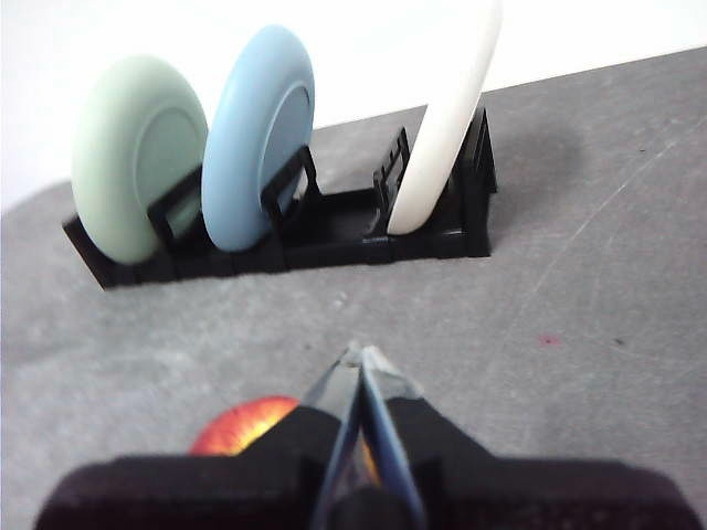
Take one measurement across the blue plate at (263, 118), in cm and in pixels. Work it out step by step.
True size: about 18.8 cm
Edges: (222, 249), (293, 34)
Size in the image = sqrt((293 - 222)^2 + (249 - 34)^2) = 226 px
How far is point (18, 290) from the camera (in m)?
0.591
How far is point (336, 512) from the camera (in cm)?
9.2
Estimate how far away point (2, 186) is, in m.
1.018
